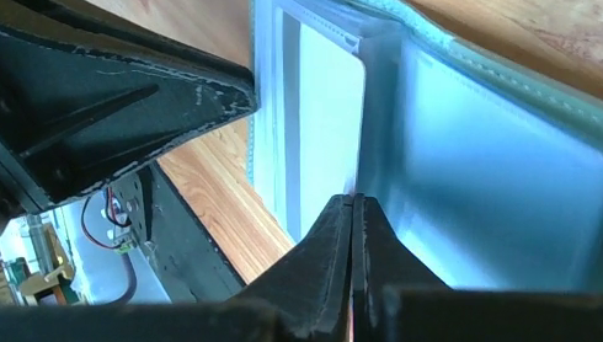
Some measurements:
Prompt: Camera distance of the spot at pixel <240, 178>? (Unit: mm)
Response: 263 millimeters

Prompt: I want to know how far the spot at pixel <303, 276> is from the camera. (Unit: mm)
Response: 88 millimeters

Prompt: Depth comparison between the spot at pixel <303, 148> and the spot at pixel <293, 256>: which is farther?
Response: the spot at pixel <303, 148>

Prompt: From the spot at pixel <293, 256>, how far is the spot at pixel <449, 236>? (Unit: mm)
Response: 53 millimeters

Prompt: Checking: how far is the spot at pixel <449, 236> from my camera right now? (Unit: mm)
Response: 135 millimeters

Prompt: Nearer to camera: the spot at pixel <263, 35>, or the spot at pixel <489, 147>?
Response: the spot at pixel <489, 147>

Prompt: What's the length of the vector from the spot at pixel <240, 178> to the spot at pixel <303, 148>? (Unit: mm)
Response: 98 millimeters

